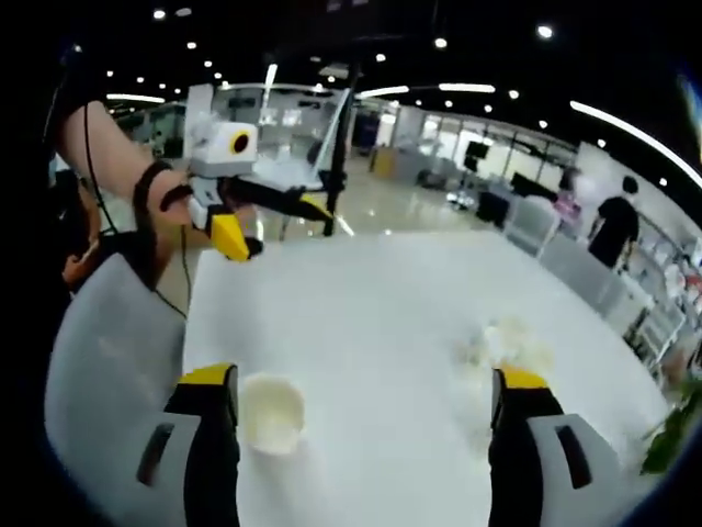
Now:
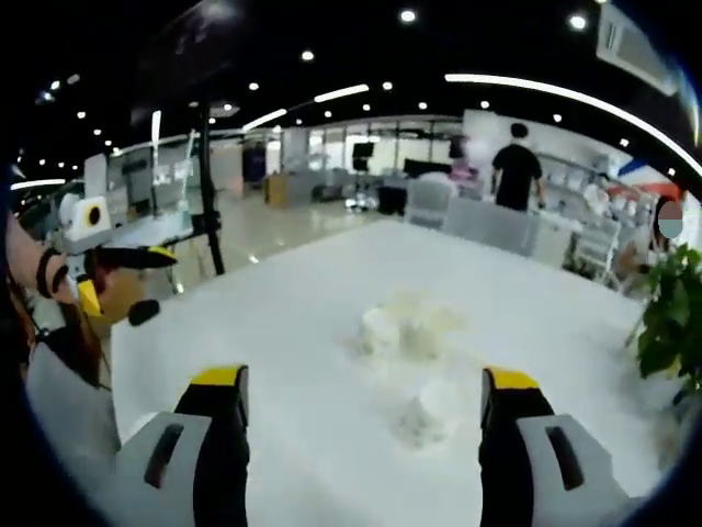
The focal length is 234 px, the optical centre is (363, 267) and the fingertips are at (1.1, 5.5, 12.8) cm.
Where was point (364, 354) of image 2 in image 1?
[469, 364]
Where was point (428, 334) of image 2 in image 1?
[525, 364]
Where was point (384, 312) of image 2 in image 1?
[499, 332]
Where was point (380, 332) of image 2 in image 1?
[492, 349]
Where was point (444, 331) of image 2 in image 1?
[537, 366]
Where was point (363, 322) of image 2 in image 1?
[483, 337]
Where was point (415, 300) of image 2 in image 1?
[522, 328]
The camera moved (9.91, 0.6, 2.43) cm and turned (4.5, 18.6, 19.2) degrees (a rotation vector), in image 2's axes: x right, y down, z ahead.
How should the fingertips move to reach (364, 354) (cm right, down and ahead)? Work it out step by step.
Match in image 1: (469, 364)
Lens distortion: too large to triangulate
Depth by eye ≈ 31.9 cm
Right of the camera ≈ 0.2 cm
Down from the camera ≈ 12.4 cm
From the fingertips = (right, down, depth) - fingertips = (0.2, 12.4, 31.9) - (1.1, 5.5, 12.8) = (-0.9, 6.9, 19.1) cm
If I closed now, would that point be between the fingertips? no
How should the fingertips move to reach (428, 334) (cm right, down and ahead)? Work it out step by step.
Match in image 1: (525, 364)
Lens distortion: too large to triangulate
Depth by eye ≈ 30.3 cm
Right of the camera ≈ 8.9 cm
Down from the camera ≈ 9.2 cm
From the fingertips = (right, down, depth) - fingertips = (8.9, 9.2, 30.3) - (1.1, 5.5, 12.8) = (7.8, 3.7, 17.5) cm
If I closed now, would that point be between the fingertips? no
